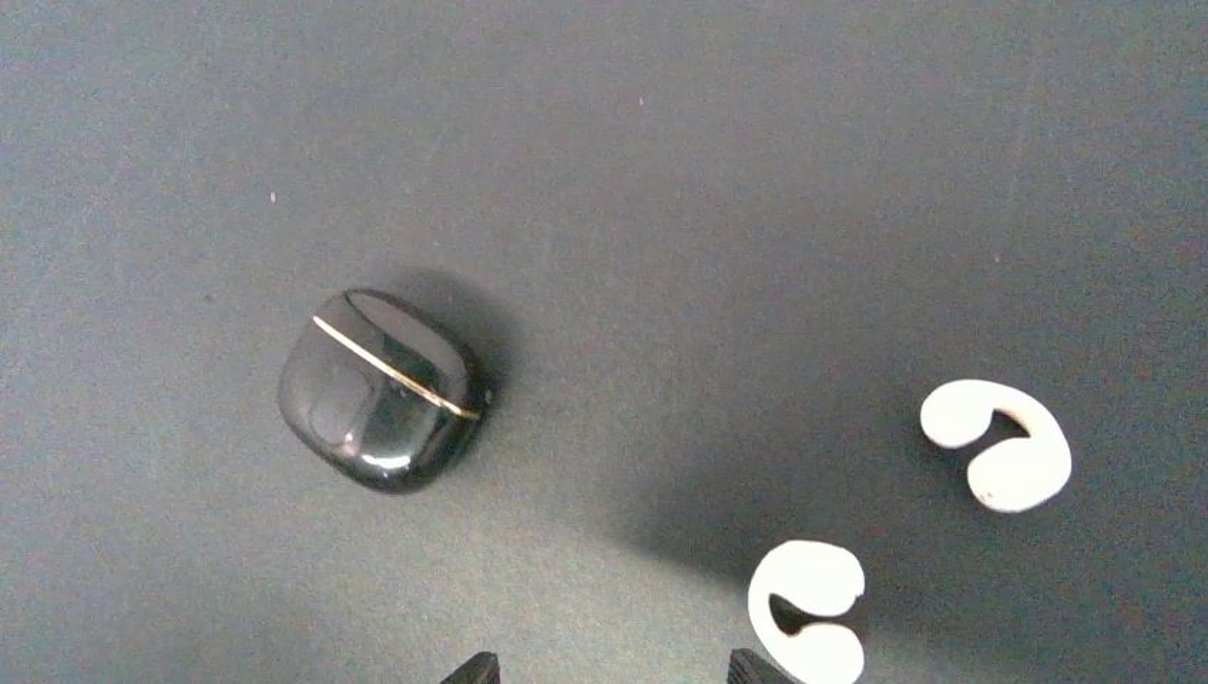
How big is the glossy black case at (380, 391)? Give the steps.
Physical size ≈ 5.1 cm
Edges: (302, 334), (460, 450)
Size in pixels = sqrt((460 - 302)^2 + (450 - 334)^2) = 196 px
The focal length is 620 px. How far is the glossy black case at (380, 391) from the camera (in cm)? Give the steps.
Depth = focal length * physical size / size in pixels = 620 * 5.1 / 196 = 16.1 cm
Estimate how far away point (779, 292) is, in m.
0.15
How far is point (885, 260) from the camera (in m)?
0.14
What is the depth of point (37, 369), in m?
0.21
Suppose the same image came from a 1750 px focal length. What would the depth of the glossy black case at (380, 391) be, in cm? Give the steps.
Depth = focal length * physical size / size in pixels = 1750 * 5.1 / 196 = 45.5 cm
